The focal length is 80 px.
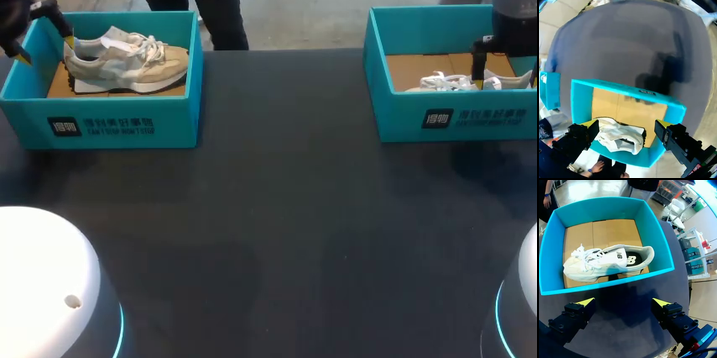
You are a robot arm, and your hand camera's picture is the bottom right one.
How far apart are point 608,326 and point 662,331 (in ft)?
1.00

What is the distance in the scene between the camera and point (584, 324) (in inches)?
2.41

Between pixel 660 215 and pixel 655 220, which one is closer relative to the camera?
pixel 655 220

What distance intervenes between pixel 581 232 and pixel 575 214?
0.302ft

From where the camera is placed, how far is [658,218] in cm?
158.4

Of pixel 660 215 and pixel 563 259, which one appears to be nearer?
pixel 563 259

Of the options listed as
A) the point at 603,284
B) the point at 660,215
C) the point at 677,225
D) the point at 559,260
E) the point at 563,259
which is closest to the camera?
the point at 603,284

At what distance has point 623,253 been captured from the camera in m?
0.20

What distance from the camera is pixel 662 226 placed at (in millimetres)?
420

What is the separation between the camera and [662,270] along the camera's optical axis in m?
0.19

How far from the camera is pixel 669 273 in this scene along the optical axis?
1.196 ft

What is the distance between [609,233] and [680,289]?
477mm

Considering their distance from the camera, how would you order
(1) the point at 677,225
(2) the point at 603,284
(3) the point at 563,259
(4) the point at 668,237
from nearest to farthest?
(2) the point at 603,284 < (3) the point at 563,259 < (4) the point at 668,237 < (1) the point at 677,225

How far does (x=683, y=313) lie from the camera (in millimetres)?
60

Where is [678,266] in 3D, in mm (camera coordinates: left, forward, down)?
(-302, 396, -18)

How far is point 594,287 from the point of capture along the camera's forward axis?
137 millimetres

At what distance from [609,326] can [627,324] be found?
0.07 metres

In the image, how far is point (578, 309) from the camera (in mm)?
59

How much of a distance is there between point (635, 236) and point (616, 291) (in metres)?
0.25

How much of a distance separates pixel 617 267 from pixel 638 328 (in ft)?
0.98

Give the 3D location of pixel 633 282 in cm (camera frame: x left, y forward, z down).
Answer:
(-2.1, 30.4, 5.2)

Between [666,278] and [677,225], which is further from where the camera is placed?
[677,225]

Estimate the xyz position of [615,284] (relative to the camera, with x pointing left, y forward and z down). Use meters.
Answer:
(0.025, 0.149, 0.029)
